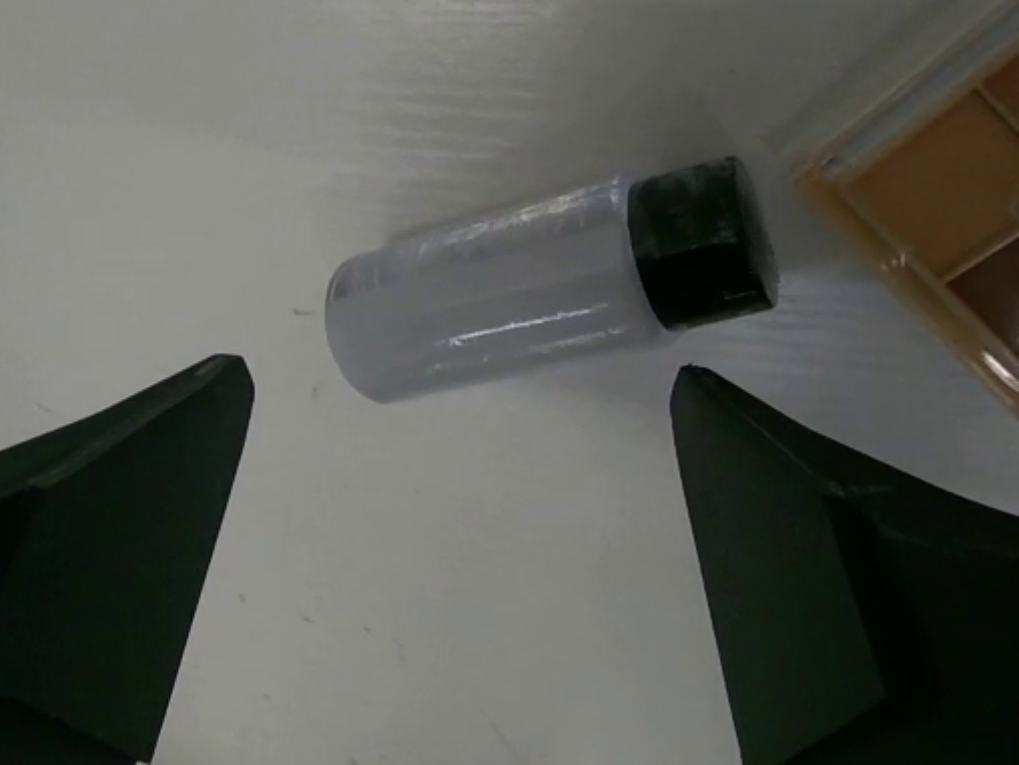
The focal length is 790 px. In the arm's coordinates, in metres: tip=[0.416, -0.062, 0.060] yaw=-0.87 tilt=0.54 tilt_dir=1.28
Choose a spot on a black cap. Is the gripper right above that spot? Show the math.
Black cap: at (703, 253)
Where the gripper would land: (483, 338)
Gap right in the image ≈ 0.042 m
Gap up in the image ≈ 0.025 m
Image right, in the arm's axes = (cos(yaw), sin(yaw)) = (cos(-0.87), sin(-0.87)) = (0.645, -0.764)
Image up, in the arm's axes = (-sin(yaw), cos(yaw)) = (0.764, 0.645)
Move = gap right × image right + gap up × image up = 0.042 × (0.645, -0.764) + 0.025 × (0.764, 0.645) = (0.046, -0.016) m
Goal = tip + move = (0.416, -0.062) + (0.046, -0.016) = (0.462, -0.078) m
Distance to move = √(0.046² + (-0.016)²) = 0.049 m
Lined up (within 0.02 m)? 0.049 ≥ 0.02, so no
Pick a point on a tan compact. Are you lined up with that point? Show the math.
Tan compact: at (979, 187)
Where the gripper would land: (483, 338)
Gap right in the image ≈ 0.088 m
Gap up in the image ≈ 0.036 m
Image right, in the arm's axes = (cos(yaw), sin(yaw)) = (cos(-0.87), sin(-0.87)) = (0.645, -0.764)
Image up, in the arm's axes = (-sin(yaw), cos(yaw)) = (0.764, 0.645)
Move = gap right × image right + gap up × image up = 0.088 × (0.645, -0.764) + 0.036 × (0.764, 0.645) = (0.084, -0.044) m
Goal = tip + move = (0.416, -0.062) + (0.084, -0.044) = (0.500, -0.106) m
Distance to move = √(0.084² + (-0.044)²) = 0.095 m
Lined up (within 0.02 m)? 0.095 ≥ 0.02, so no
